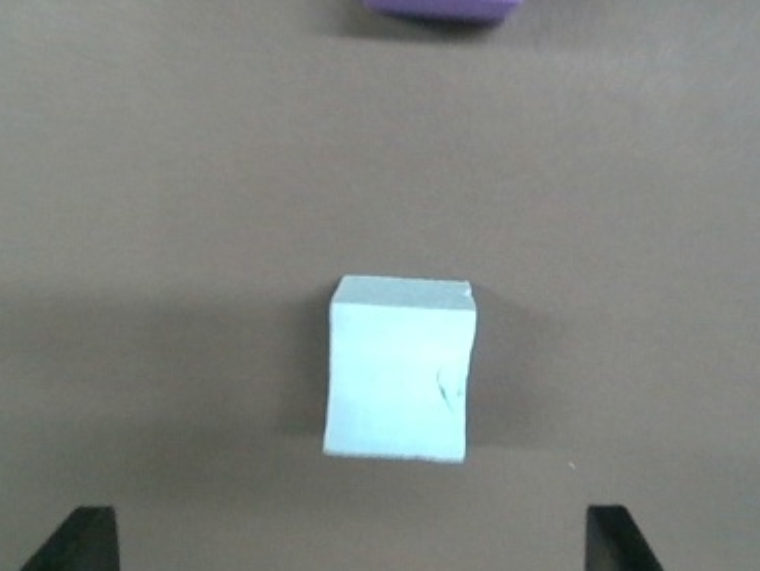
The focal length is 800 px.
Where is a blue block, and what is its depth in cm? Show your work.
Location: (398, 330)
Opposite edges: (329, 364), (469, 372)
Size in the image = sqrt((469 - 329)^2 + (372 - 364)^2) = 140 px
Physical size: about 5.2 cm
Depth = focal length * physical size / size in the image = 800 * 5.2 / 140 = 29.7 cm
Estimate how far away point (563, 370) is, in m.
0.376
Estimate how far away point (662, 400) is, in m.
0.376
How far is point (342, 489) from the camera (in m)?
0.389
